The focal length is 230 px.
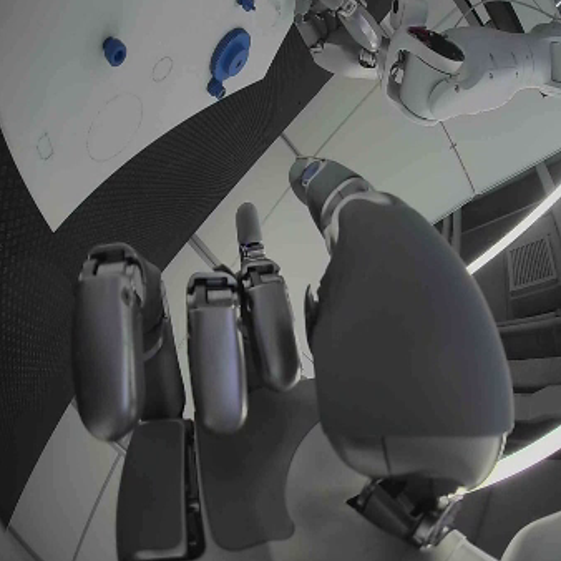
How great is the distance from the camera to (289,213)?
41.08 inches

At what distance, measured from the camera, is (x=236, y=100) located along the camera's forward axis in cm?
33.2

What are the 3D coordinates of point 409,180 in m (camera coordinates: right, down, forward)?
(0.654, -0.406, 0.975)

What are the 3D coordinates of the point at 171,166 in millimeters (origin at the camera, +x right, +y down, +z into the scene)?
(-172, -136, 310)

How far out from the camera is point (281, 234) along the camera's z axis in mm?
1086

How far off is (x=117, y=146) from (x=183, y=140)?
132 mm

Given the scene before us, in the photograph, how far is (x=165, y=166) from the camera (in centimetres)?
29.3

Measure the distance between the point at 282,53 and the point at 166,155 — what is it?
0.26 m

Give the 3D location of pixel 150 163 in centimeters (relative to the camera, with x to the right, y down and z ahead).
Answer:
(-17.5, -11.7, 25.4)

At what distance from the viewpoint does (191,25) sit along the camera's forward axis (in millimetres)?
138

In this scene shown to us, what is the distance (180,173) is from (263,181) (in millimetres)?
673

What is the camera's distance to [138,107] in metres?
0.16

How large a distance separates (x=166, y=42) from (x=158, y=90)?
1.73 inches

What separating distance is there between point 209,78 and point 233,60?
3.7 cm

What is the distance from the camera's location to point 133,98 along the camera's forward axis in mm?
149

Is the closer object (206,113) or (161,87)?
(161,87)

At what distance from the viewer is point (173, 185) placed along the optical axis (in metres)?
0.36

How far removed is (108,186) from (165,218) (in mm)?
220

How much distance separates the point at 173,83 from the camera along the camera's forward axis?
0.587ft
